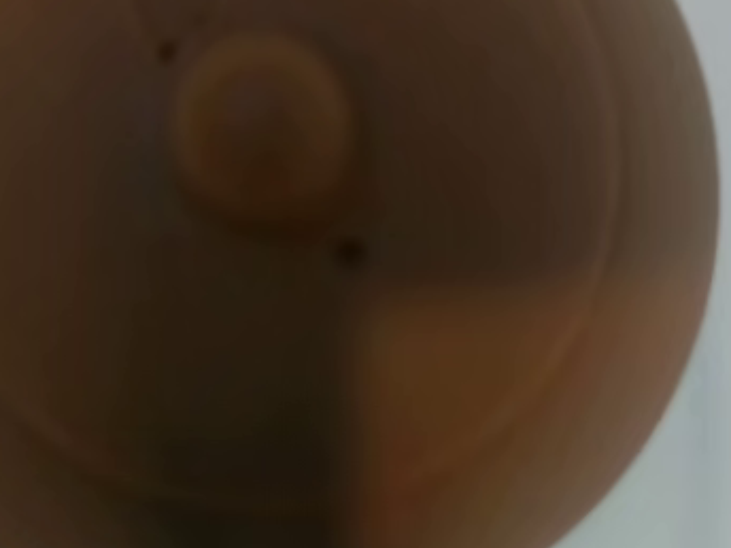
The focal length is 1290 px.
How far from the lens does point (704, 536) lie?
338mm

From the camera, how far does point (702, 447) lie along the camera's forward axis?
1.104 ft

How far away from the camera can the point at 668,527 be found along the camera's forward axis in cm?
33.0

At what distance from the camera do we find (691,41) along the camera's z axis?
1.026 ft

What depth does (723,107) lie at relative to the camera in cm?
34.0

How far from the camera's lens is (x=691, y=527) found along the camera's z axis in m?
0.335
